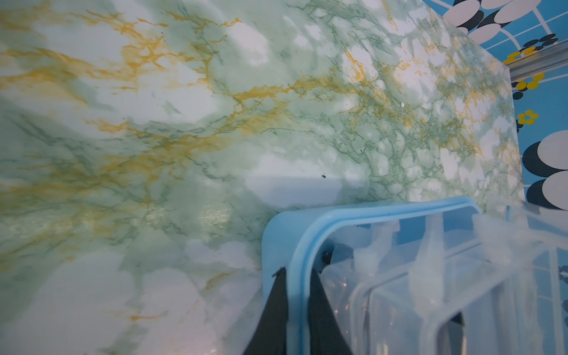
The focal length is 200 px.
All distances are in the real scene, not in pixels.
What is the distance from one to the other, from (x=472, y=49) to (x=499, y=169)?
211mm

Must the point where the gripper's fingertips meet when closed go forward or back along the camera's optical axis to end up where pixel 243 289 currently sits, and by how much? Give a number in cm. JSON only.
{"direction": "forward", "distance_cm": 3.7}

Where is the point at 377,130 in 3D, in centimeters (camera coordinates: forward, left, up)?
(20.8, -8.4, 3.3)

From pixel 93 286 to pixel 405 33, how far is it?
35.1 cm

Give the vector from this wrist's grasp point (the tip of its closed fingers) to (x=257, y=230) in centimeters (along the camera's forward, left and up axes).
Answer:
(4.5, 2.6, 0.8)

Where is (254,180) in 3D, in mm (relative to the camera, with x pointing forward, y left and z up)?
(141, 29, -11)

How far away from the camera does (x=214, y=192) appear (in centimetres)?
12.7

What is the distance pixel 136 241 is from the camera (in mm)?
106

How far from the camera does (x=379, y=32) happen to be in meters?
0.226

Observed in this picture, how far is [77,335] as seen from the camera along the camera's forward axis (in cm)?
9.3

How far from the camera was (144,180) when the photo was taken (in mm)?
110

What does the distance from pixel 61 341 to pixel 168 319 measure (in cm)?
4.1

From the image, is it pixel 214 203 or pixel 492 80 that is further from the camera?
pixel 492 80

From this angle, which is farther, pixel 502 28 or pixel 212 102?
pixel 502 28

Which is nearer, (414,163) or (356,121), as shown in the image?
(356,121)

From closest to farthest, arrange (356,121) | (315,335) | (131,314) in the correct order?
1. (315,335)
2. (131,314)
3. (356,121)

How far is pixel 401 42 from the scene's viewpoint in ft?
0.803

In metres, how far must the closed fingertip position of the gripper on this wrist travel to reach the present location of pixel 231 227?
0.057

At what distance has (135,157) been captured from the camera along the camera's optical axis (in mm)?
109

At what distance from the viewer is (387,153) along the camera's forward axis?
0.700ft

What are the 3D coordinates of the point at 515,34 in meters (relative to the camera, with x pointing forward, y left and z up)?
(0.386, -0.428, 0.238)

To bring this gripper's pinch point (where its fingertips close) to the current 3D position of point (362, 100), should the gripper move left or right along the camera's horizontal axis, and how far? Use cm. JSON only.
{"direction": "right", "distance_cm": 6.7}

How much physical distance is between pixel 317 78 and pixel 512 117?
51.7cm

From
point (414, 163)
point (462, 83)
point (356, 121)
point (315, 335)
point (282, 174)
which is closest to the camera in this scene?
point (315, 335)

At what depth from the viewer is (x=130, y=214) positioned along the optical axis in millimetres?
106

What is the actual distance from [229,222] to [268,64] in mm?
112

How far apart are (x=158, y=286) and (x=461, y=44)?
48.7 cm
